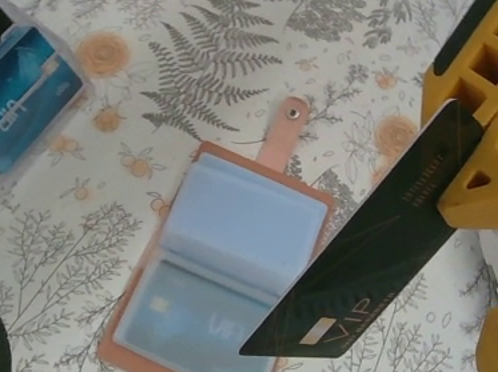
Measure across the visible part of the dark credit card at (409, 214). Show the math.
True span ≈ 8.6 cm
Edge pixels: (291, 356), (482, 128)
Apparent span = √((482 - 291)² + (356 - 128)²) = 297 px
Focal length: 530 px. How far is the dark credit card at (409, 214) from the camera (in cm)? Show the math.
Depth = focal length · true span / apparent span = 530 · 8.6 / 297 = 15.3 cm
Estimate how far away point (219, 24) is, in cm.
43.0
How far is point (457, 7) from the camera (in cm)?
47.2
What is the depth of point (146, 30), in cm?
41.9
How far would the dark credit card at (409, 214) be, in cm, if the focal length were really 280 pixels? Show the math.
Depth = focal length · true span / apparent span = 280 · 8.6 / 297 = 8.1 cm
